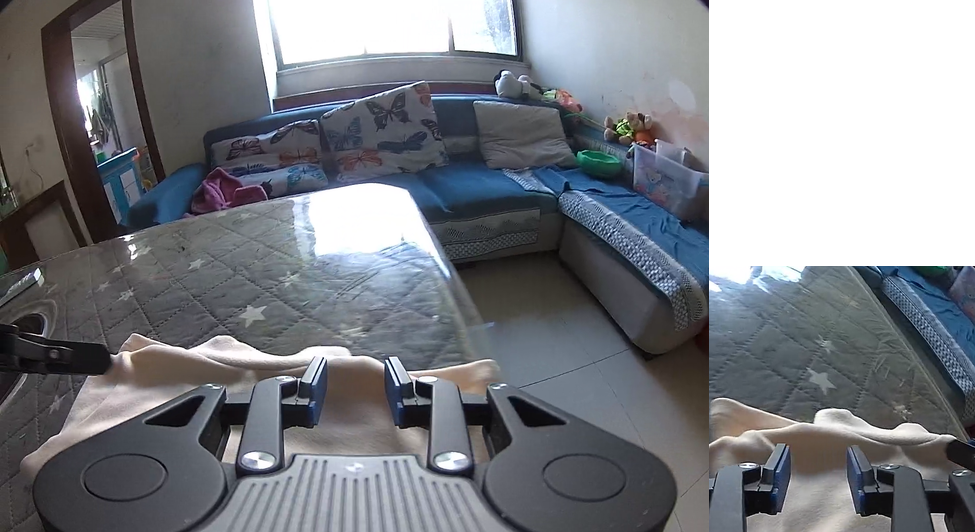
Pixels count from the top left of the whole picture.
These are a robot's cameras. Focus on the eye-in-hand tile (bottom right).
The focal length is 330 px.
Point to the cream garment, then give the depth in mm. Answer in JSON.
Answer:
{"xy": [818, 486], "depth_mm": 196}

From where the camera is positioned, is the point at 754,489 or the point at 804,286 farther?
the point at 804,286

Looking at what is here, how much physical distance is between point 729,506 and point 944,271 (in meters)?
2.05

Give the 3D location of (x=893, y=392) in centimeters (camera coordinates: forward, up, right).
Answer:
(34.3, 0.6, 5.4)

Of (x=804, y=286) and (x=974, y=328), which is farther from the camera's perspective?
(x=974, y=328)

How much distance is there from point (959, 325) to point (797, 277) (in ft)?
4.61

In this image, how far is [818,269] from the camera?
44.3cm

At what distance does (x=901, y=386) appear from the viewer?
0.36m

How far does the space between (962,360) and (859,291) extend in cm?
102.3

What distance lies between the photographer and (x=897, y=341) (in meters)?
0.42

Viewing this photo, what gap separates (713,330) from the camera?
0.862 ft

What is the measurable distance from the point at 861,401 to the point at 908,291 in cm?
137.2

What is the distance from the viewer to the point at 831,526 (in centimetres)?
17.8

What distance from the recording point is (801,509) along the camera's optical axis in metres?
0.18

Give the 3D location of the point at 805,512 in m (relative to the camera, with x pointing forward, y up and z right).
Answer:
(0.177, -0.064, -0.020)

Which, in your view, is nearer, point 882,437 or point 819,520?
point 819,520

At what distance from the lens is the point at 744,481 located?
0.10 m

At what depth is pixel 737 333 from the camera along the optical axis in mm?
275
